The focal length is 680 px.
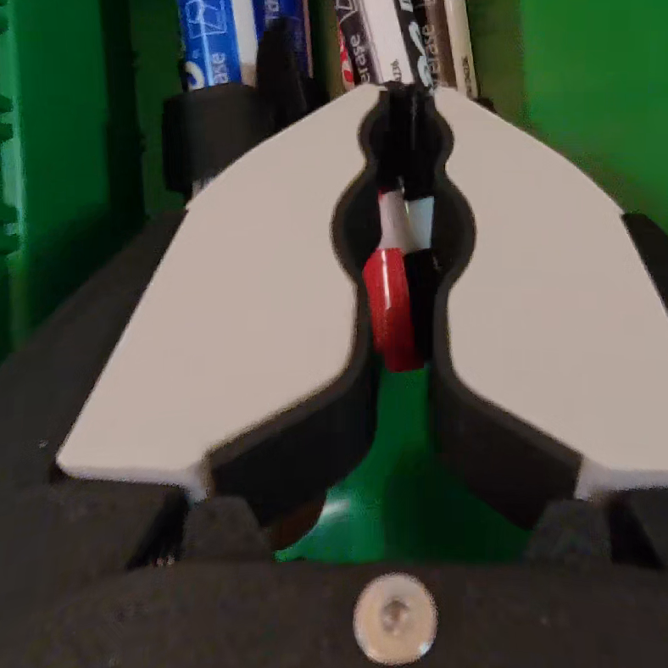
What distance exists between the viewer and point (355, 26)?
13.9cm

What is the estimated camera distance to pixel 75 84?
0.535ft

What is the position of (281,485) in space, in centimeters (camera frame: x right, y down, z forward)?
(-0.5, 1.4, 7.7)

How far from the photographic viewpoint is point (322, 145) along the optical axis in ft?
0.35

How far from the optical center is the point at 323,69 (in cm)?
17.8

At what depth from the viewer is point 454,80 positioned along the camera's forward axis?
14.3cm

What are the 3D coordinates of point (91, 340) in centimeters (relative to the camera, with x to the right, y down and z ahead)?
(-2.7, -0.1, 8.3)

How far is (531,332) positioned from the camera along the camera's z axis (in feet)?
0.26

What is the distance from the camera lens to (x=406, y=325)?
0.15 metres

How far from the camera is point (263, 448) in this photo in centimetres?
7.3

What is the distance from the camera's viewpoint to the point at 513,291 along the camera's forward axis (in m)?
0.08

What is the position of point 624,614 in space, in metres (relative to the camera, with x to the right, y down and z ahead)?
(0.022, 0.020, 0.055)
